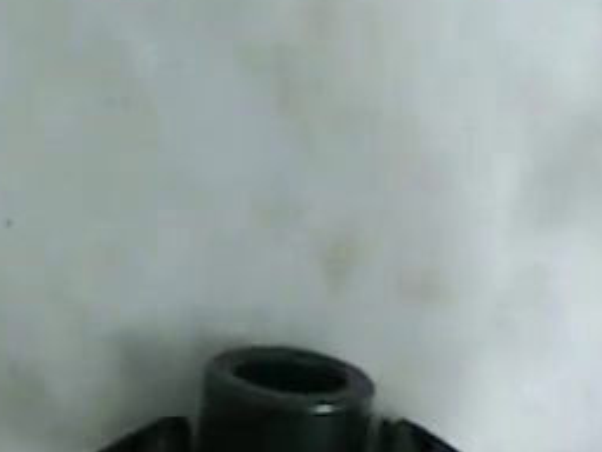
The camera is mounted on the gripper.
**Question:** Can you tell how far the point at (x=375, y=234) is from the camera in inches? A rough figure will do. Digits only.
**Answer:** 5

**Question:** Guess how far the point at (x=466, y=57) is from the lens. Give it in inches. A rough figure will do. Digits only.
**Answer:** 5

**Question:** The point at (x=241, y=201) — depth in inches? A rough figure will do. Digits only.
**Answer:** 5

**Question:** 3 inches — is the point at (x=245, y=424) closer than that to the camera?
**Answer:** No

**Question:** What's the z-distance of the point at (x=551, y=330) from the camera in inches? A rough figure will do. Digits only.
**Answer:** 5

